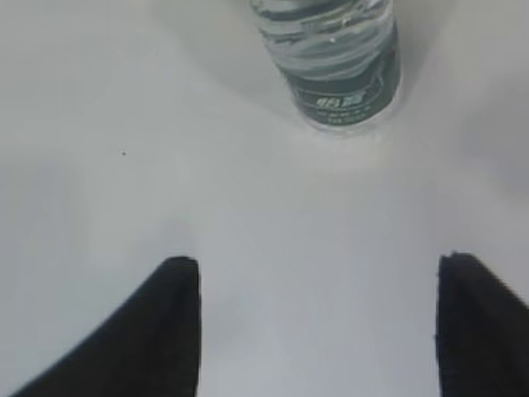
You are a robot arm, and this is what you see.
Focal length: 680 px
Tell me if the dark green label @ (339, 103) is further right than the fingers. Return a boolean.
True
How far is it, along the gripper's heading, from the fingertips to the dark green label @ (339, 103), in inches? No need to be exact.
8
